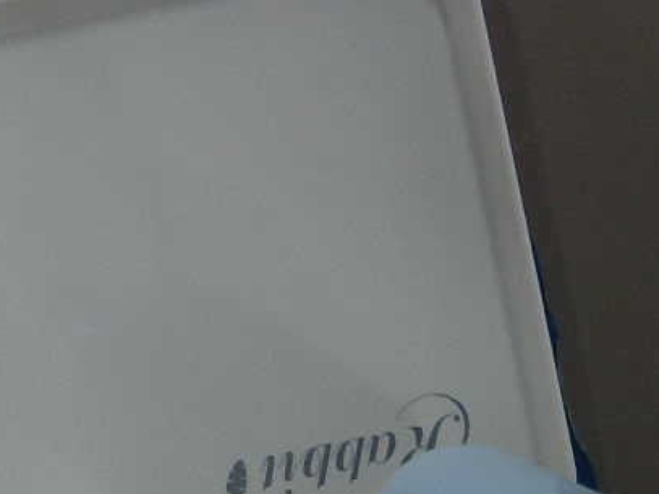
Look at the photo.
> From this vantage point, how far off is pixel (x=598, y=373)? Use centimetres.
25.7 centimetres
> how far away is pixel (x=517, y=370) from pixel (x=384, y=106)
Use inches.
3.9 inches
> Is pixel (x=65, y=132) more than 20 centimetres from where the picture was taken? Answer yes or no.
Yes
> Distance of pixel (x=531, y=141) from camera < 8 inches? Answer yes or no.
No
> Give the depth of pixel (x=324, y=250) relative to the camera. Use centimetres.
25.7 centimetres
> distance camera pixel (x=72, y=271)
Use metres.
0.258 metres
